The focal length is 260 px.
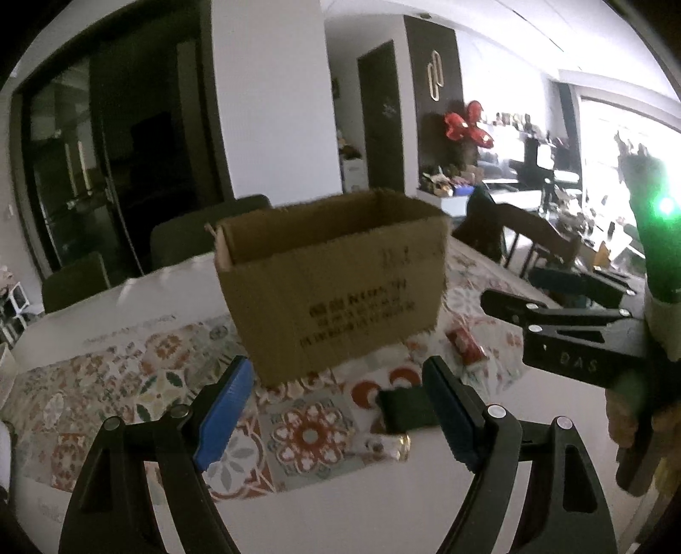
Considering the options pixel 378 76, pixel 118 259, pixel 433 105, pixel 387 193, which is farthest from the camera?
pixel 378 76

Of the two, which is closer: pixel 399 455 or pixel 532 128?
pixel 399 455

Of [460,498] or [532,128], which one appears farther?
[532,128]

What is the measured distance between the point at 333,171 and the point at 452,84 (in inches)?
77.58

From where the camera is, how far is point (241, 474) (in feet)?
0.604

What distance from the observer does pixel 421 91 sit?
6.226ft

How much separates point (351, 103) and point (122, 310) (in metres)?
3.854

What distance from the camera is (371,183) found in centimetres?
338.2

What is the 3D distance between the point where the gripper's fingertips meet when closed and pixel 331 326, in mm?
123

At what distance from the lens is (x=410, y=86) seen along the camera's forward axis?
190.3 centimetres

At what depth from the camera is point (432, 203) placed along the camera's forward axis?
2.231m

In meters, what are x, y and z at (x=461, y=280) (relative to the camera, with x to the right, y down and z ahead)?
(0.211, -0.016, 0.411)

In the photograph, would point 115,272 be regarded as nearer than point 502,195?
Yes

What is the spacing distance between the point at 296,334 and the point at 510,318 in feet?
0.594

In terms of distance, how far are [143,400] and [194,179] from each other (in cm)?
141.1

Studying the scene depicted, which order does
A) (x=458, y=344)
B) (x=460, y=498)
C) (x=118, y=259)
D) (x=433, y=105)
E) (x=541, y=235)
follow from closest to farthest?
(x=460, y=498) < (x=458, y=344) < (x=541, y=235) < (x=118, y=259) < (x=433, y=105)

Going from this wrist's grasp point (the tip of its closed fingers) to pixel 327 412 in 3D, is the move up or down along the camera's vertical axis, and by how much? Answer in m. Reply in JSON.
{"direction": "down", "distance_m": 0.087}

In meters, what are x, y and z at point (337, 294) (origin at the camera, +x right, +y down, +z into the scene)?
(0.000, 0.004, 0.235)

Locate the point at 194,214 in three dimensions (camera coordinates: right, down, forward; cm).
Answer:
(-39.0, -20.4, 61.7)

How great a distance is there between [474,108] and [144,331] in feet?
10.314

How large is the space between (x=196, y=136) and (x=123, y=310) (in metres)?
1.157

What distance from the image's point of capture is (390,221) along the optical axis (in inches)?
14.14

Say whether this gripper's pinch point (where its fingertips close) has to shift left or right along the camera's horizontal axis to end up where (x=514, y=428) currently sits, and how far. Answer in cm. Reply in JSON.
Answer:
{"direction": "right", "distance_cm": 5.5}

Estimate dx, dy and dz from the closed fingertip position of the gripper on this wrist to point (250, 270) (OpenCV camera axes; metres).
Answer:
(-0.066, -0.049, 0.062)

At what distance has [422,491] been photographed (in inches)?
6.29

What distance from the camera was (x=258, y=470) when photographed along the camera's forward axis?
0.189m

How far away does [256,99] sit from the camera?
1.015 m
